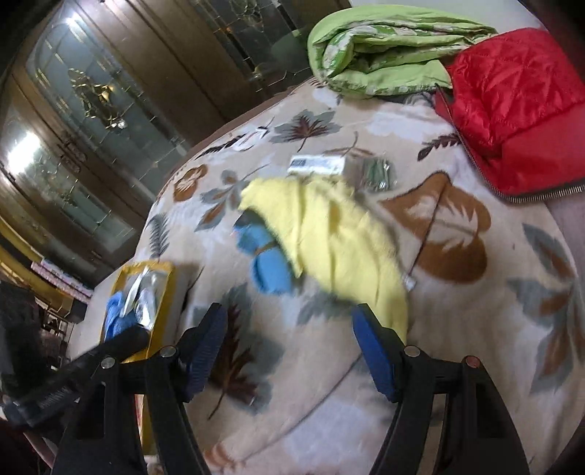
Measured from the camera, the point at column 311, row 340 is 19.1 cm away.
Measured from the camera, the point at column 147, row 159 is 99.8 cm away.
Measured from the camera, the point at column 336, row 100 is 38.2 cm away.
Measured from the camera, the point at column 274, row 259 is 21.9 cm away.
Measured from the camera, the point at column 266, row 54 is 70.3 cm away.
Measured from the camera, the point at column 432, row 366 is 6.3 cm away.
